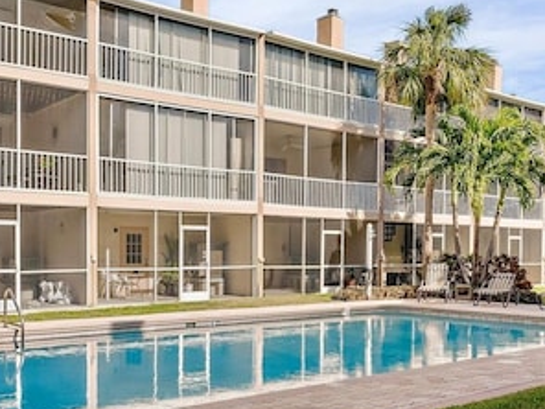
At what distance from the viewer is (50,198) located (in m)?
16.6

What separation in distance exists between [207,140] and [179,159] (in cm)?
121

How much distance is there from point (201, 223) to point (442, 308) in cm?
782

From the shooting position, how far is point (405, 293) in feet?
73.8

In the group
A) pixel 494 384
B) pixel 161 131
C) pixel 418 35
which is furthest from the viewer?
pixel 418 35

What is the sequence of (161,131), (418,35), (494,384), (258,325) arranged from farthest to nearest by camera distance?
(418,35) → (161,131) → (258,325) → (494,384)

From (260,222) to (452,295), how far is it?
6423 mm

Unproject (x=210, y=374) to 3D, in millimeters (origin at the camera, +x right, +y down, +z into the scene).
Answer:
(-953, 2630, 10034)

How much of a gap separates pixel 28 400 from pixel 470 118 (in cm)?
1770

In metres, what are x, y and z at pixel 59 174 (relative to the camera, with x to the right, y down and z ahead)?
(-5.60, -0.81, 17.11)

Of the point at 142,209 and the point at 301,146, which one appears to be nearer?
the point at 142,209

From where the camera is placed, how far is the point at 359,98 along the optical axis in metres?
24.9

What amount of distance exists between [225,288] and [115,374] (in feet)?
41.0

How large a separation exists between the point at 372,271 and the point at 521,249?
1041cm

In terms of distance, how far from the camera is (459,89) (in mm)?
22631

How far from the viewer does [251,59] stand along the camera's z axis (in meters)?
21.8

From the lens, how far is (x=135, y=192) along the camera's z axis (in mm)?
18475

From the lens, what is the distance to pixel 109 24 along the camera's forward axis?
732 inches

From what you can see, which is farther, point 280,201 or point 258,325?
point 280,201

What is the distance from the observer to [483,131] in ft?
72.7

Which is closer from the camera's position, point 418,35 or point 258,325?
point 258,325

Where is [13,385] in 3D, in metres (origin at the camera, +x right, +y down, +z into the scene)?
(-3.65, 2.55, 8.86)

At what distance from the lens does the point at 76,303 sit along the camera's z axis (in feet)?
59.0
